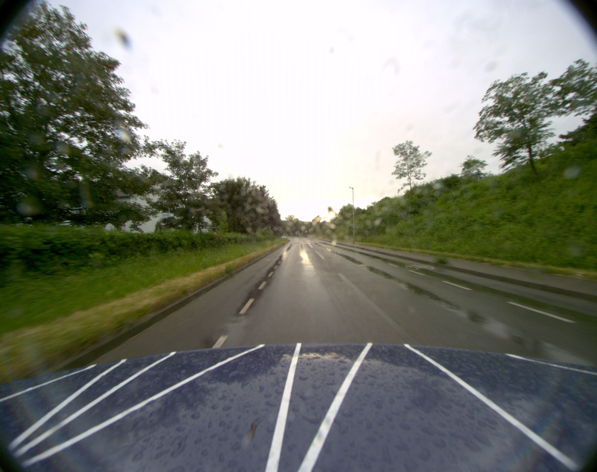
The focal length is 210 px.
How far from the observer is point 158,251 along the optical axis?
11.0 metres

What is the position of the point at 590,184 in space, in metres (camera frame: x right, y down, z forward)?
(13.54, -2.50, 9.75)

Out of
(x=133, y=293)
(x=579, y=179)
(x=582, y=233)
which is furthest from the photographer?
(x=579, y=179)

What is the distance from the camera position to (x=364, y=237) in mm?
29817

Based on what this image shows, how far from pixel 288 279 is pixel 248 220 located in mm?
22147

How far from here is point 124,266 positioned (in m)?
8.74

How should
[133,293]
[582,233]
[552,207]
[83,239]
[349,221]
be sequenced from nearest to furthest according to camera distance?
[133,293]
[83,239]
[582,233]
[552,207]
[349,221]

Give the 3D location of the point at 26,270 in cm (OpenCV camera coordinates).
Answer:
(-740, 86, 569)

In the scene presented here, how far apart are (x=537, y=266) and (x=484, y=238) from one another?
11.7ft

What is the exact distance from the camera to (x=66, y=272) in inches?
253

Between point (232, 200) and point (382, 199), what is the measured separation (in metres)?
30.9

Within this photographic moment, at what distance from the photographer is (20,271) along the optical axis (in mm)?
5651

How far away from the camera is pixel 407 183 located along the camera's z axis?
1017 inches

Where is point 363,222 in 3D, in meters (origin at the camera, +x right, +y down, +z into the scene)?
(10.56, -2.62, 34.62)

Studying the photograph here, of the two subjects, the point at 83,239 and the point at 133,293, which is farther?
the point at 83,239

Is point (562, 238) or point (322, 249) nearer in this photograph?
point (562, 238)

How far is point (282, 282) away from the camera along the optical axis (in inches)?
297

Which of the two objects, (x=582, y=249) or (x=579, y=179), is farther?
(x=579, y=179)

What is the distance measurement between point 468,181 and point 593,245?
59.5 ft

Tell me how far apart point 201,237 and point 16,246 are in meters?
10.8

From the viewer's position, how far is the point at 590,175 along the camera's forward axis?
394 inches

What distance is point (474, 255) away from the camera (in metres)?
10.2

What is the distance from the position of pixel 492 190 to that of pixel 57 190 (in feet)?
86.6
